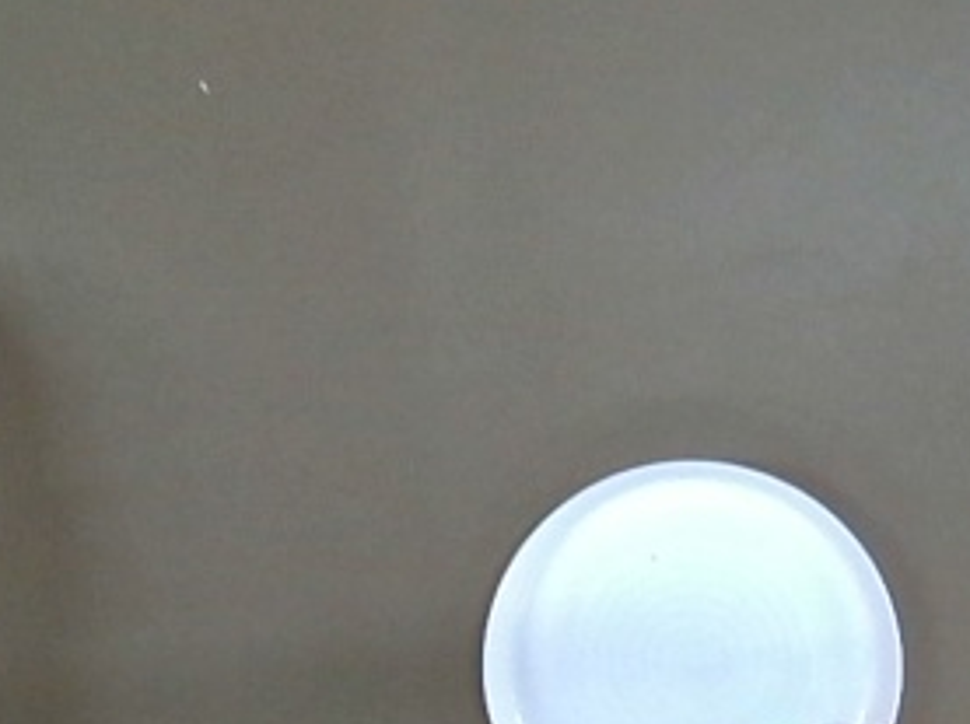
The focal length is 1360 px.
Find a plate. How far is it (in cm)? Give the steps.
Location: (691, 610)
Endpoints: (485, 668), (901, 668)
Apparent span = 901 - 485 = 416 px
Physical span: about 18.6 cm
Depth = focal length * physical span / apparent span = 1360 * 18.6 / 416 = 60.8 cm
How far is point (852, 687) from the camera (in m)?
0.61
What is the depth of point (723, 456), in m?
0.61
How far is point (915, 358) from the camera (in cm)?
60.1
